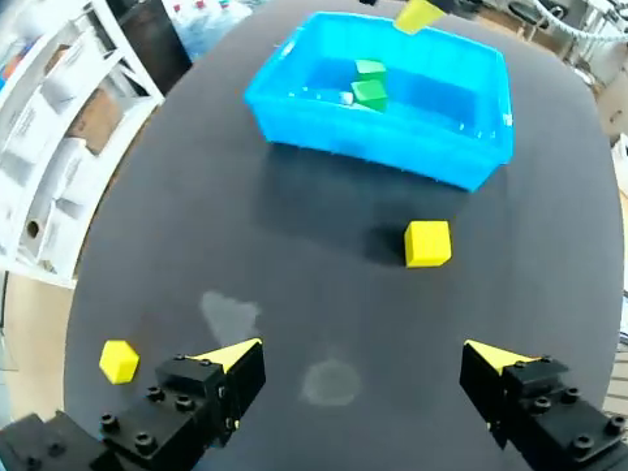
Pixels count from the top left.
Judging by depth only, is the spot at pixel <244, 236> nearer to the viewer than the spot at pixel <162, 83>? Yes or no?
yes
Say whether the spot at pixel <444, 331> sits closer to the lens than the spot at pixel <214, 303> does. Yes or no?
yes
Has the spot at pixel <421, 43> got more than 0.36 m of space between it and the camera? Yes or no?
no
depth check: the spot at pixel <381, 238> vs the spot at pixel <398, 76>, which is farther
spot at pixel <398, 76>
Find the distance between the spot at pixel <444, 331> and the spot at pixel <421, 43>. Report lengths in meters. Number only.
0.308
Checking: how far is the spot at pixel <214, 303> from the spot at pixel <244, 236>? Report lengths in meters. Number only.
0.068
